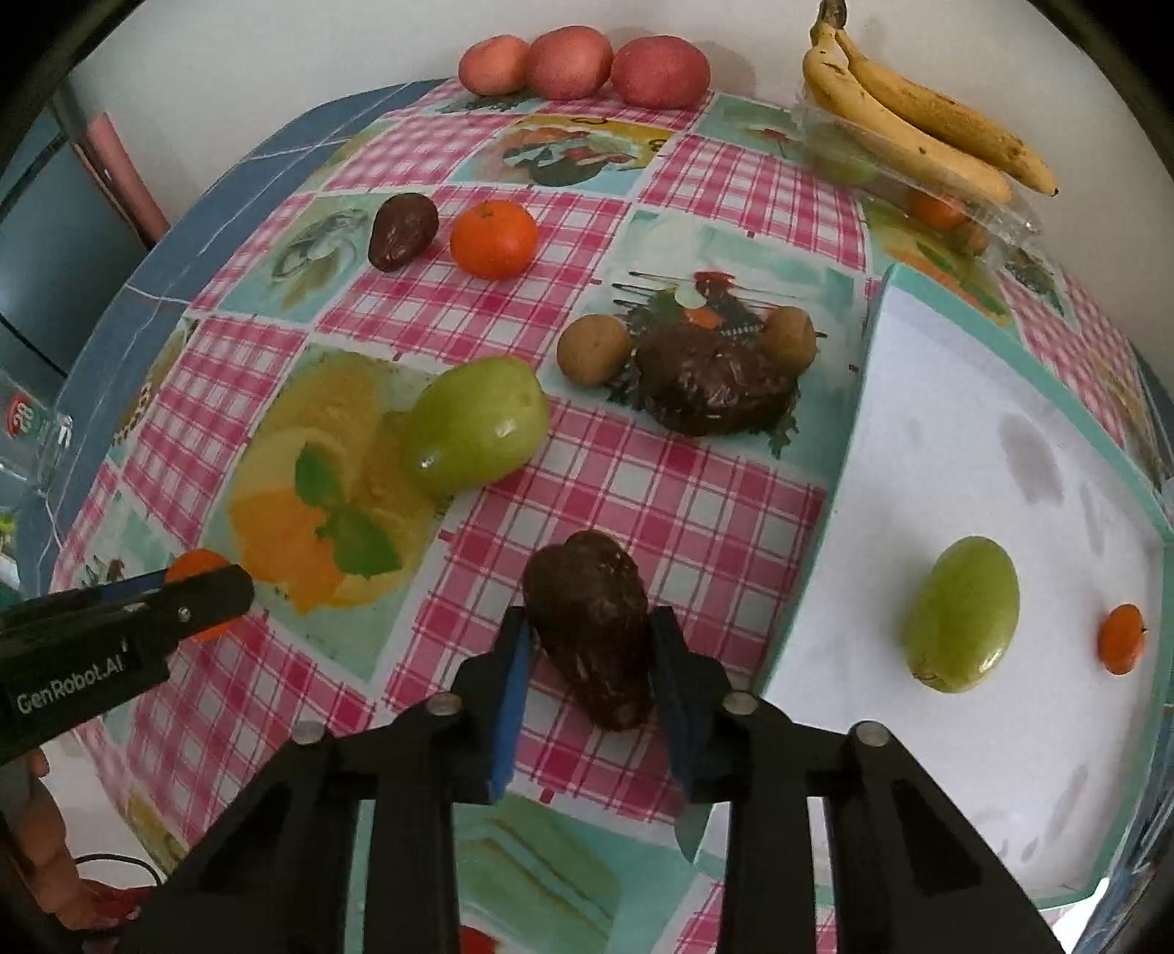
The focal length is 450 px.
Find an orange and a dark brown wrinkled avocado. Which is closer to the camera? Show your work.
Orange: at (495, 236), depth: about 15.8 cm
Dark brown wrinkled avocado: at (585, 594), depth: about 10.6 cm
Comparison: 10.6 < 15.8
Closer: dark brown wrinkled avocado
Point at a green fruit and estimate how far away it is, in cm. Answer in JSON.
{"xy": [478, 422], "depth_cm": 12.3}
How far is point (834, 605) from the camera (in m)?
0.126
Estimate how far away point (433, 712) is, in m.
0.075
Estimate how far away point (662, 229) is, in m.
0.186
